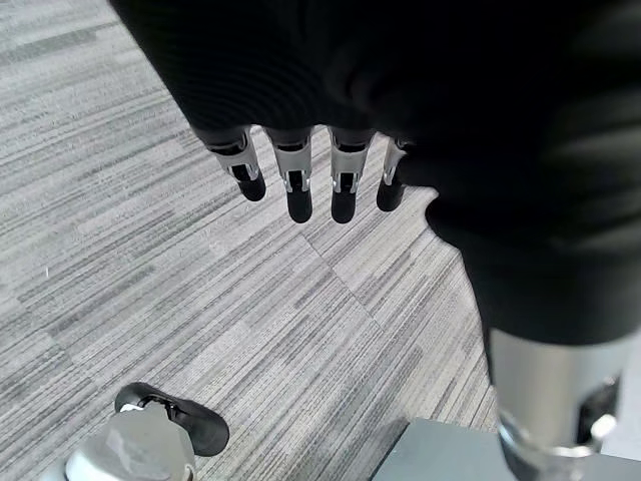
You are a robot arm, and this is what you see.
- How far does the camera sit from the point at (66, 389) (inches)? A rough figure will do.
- 19 in
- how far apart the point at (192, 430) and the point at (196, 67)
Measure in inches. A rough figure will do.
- 21 in
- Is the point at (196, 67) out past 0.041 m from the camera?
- yes
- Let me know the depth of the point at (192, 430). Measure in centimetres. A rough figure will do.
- 47 cm
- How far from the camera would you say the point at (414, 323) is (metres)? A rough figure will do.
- 0.78 m
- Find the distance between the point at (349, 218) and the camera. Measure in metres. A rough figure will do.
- 0.18 m
